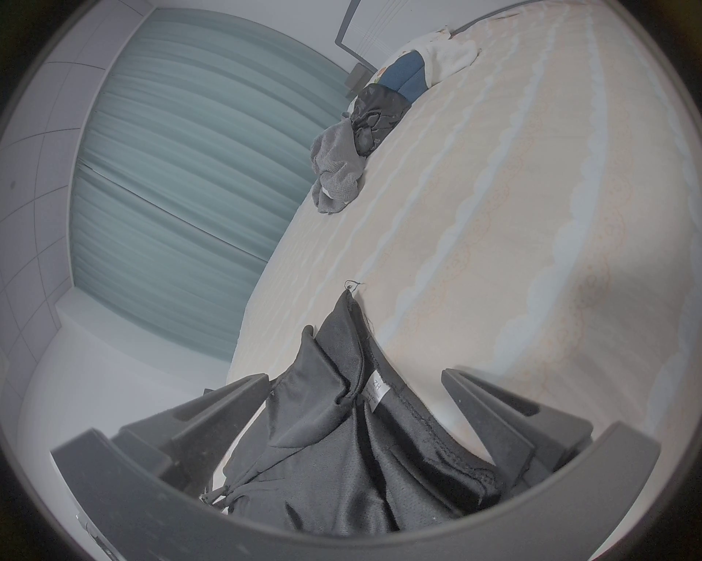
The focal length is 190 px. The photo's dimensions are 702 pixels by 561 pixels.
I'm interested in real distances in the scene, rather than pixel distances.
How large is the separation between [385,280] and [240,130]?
5.404 feet

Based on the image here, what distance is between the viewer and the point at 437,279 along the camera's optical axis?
12.6 cm

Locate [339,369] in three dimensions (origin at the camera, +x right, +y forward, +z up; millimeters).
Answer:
(-9, 153, -75)

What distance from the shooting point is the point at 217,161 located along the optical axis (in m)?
1.114

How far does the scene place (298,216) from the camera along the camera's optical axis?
934mm

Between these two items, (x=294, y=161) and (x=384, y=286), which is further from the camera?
(x=294, y=161)

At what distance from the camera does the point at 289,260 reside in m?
0.595

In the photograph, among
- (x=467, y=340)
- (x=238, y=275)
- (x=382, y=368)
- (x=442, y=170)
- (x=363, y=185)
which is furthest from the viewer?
(x=238, y=275)

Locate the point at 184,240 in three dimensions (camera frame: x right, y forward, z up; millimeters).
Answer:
(-1468, 1319, 359)

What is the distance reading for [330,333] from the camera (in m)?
0.183

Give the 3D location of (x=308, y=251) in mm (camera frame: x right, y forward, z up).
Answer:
(-97, 432, 69)

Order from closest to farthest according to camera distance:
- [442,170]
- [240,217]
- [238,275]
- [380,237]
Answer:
[442,170]
[380,237]
[240,217]
[238,275]

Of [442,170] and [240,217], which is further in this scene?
[240,217]

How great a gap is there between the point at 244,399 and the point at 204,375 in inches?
106.09

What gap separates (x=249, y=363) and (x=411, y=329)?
552 mm

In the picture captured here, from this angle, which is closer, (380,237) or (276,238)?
(380,237)

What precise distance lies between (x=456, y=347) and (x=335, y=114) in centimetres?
170.4

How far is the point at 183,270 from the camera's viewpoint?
1.436 m

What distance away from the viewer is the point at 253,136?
1.102 meters

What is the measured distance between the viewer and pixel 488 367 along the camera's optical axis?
0.077 meters

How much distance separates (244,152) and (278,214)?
1.861ft

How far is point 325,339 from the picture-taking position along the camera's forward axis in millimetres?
187

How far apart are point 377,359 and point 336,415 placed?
2.07 inches
